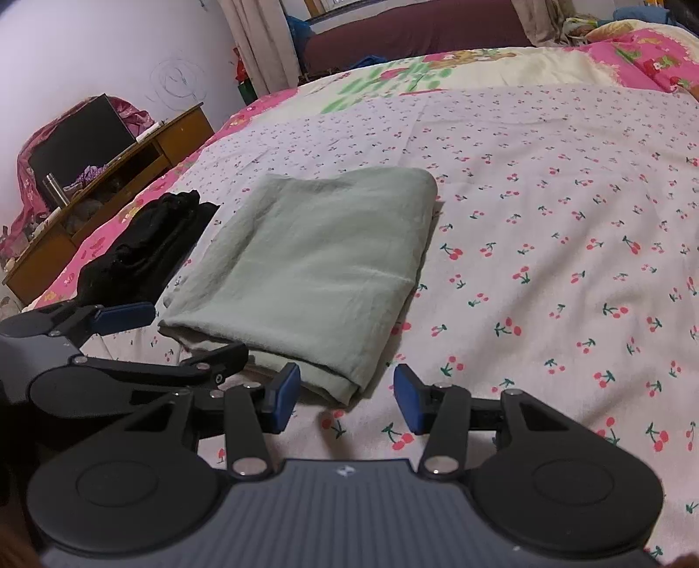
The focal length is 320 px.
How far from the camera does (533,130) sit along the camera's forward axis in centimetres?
33.6

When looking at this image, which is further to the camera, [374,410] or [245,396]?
[374,410]

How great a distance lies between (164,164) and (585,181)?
5.419 feet

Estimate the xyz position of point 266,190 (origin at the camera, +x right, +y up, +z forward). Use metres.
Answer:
(-0.076, 0.101, 0.307)

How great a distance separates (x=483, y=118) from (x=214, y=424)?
0.50 metres

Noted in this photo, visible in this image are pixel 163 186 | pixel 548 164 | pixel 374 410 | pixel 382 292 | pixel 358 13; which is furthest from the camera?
pixel 358 13

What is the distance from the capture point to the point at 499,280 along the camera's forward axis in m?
0.20

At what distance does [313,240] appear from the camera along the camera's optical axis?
0.26 meters

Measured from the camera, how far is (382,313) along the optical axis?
200mm

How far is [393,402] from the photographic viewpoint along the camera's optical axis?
170 millimetres

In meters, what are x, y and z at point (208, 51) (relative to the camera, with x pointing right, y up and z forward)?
(-1.033, 1.845, 1.841)

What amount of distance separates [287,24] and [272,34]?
13.1 centimetres

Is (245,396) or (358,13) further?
(358,13)

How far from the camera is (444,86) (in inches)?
22.10

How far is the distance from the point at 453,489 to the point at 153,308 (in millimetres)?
229

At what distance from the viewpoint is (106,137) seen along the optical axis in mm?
1260

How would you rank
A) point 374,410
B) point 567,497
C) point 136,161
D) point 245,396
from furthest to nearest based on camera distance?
1. point 136,161
2. point 374,410
3. point 245,396
4. point 567,497

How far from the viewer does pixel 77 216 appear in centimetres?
102.8

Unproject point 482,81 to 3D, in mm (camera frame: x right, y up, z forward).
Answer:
(291, 441, 535)

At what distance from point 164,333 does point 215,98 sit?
2478 millimetres

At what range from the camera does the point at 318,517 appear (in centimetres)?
4.3

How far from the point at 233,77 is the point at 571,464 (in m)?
2.88
